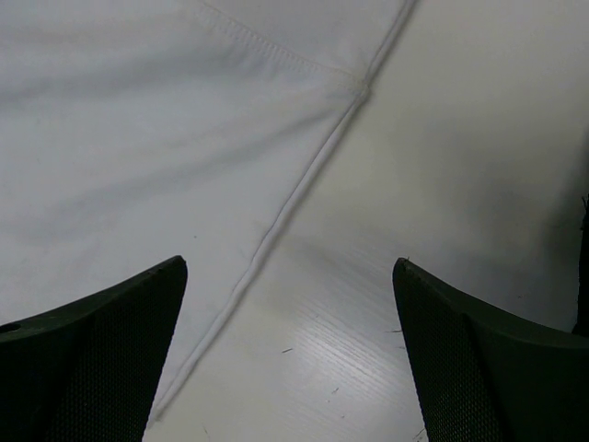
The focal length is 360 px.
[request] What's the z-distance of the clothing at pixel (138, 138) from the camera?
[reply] 228 mm.
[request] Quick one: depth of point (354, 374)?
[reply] 257 mm.
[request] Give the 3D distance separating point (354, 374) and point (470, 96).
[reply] 198 mm.
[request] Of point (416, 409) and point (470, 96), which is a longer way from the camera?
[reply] Point (416, 409).
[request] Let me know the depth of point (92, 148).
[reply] 232 mm.
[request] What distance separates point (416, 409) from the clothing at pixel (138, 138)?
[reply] 267 mm.
